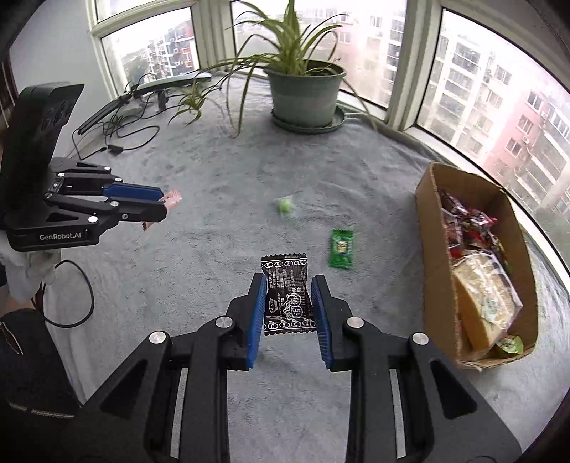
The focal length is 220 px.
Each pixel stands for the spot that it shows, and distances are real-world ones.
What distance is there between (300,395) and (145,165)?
43.9 centimetres

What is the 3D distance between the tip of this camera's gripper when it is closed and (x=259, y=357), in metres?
0.103

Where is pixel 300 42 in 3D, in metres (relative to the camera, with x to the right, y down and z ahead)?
(0.025, -0.314, 0.281)

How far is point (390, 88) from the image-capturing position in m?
0.369

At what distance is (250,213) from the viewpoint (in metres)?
0.275

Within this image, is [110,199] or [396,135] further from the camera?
[396,135]

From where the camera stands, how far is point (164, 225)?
268 millimetres

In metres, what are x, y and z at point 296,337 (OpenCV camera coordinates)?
(0.010, 0.107, 0.189)

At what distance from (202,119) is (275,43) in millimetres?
246

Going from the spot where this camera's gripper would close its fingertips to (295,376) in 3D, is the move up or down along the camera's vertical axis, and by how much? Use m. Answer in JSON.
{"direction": "down", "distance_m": 0.102}

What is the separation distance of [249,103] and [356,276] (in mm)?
460

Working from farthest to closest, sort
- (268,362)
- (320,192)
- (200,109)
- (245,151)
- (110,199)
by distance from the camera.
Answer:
(200,109) > (245,151) > (320,192) > (268,362) > (110,199)

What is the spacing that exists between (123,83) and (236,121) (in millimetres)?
1049

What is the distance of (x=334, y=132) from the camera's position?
1.260 feet

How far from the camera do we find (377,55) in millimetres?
334

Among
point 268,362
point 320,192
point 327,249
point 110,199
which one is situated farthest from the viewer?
point 320,192

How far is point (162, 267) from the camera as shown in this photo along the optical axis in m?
0.232

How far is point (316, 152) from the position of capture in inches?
13.58

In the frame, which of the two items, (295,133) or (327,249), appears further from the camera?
(295,133)

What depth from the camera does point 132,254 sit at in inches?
9.49

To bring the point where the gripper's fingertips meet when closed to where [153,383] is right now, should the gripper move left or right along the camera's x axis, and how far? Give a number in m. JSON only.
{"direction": "left", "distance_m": 0.040}

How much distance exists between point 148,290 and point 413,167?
1.438ft

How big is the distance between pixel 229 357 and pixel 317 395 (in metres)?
0.150

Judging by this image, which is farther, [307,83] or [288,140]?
[288,140]

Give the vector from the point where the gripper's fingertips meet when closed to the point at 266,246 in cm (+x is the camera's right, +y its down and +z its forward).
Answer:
(-2.3, -1.2, 11.8)

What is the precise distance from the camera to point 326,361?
68mm

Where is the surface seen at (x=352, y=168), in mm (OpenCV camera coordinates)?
(102, -87, 322)
